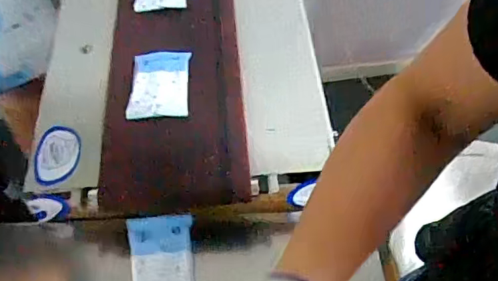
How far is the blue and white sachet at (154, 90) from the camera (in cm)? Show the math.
Endpoints: (157, 52), (157, 119)
Physical span ≈ 9.8 cm
Apparent span = 119 − 52 = 67 px
Focal length ≈ 490 px
Distance = focal length × physical span ÷ apparent span = 490 × 9.8 ÷ 67 = 71.7 cm
